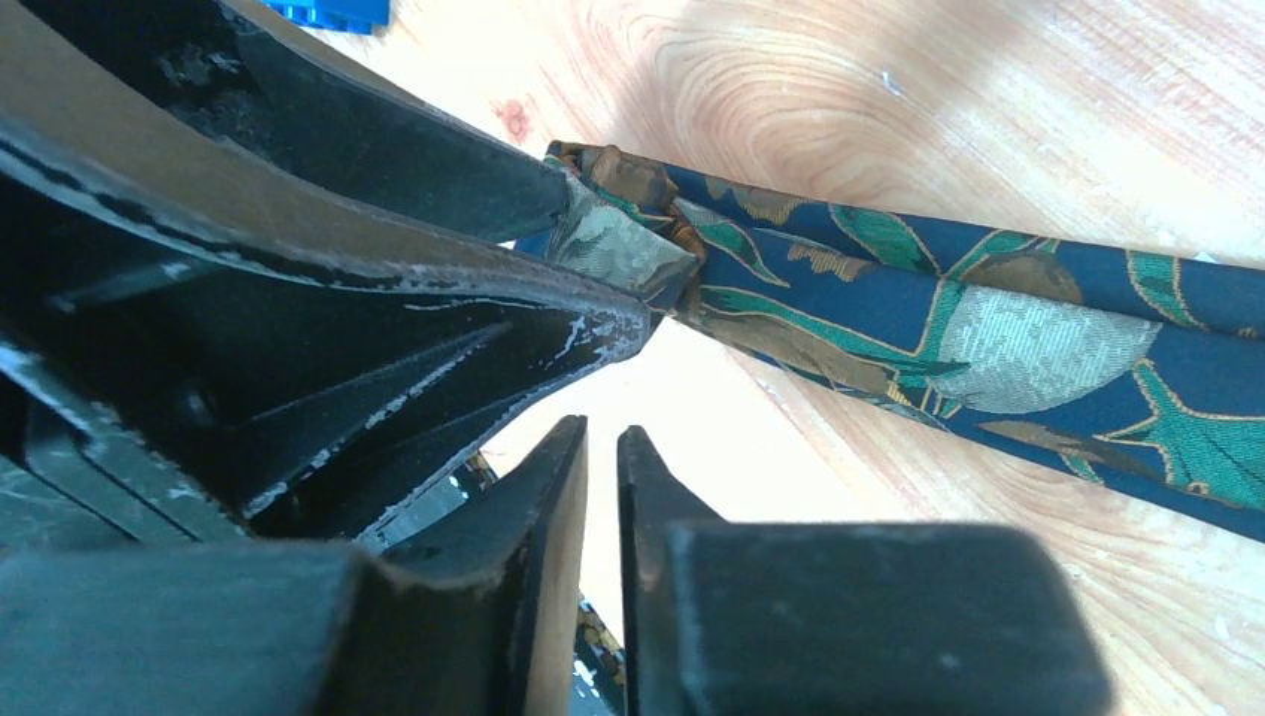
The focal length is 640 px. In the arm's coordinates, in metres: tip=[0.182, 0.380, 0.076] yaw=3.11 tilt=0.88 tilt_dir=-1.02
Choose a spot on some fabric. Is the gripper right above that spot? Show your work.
Fabric: pixel (1068, 351)
Where the gripper would land: (718, 382)
Gap right in the picture ≈ 0.089 m
Gap up in the picture ≈ 0.020 m
Picture right, in the arm's axes = (cos(yaw), sin(yaw)) = (cos(3.11), sin(3.11)) = (-1.000, 0.032)
Picture up, in the arm's axes = (-sin(yaw), cos(yaw)) = (-0.032, -1.000)
Move = gap right × picture right + gap up × picture up = 0.089 × (-1.000, 0.032) + 0.020 × (-0.032, -1.000) = (-0.090, -0.017) m
Target = tip + move = (0.182, 0.380) + (-0.090, -0.017) = (0.092, 0.363) m
Distance to move = √((-0.090)² + (-0.017)²) = 0.092 m
Lined up (within 0.02 m)? 0.092 ≥ 0.02, so no
